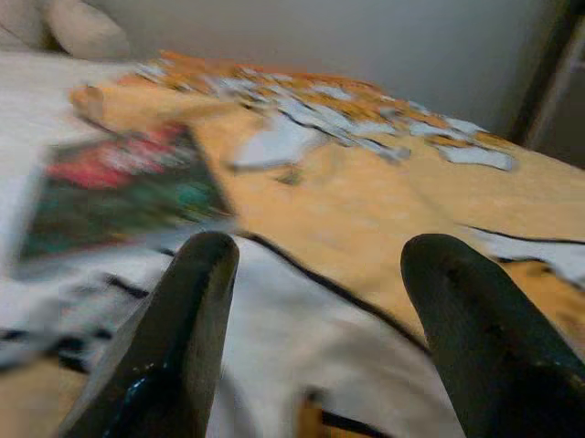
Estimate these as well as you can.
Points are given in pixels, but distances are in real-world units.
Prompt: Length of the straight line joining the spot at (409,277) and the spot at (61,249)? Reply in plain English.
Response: Approximately 21.5 cm.

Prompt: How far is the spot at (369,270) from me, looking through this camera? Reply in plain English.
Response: Approximately 21.0 cm.

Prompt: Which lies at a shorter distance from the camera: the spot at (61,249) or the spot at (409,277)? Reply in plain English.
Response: Going with the spot at (409,277).

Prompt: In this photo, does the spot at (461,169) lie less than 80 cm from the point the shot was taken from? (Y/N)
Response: Y

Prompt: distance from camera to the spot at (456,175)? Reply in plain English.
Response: About 45.8 cm.

